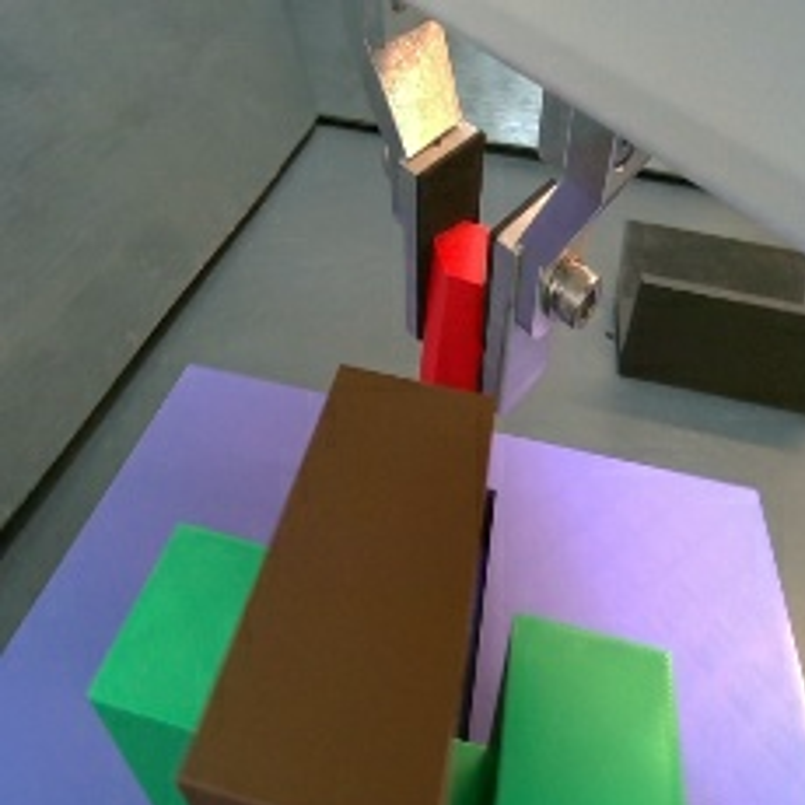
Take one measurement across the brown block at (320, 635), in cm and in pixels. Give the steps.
Physical size: about 3.0 cm
Edge pixels: (242, 624), (464, 655)
Apparent size = sqrt((464 - 242)^2 + (655 - 624)^2) = 224 px
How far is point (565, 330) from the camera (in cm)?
35.3
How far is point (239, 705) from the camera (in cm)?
6.7
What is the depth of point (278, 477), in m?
0.195
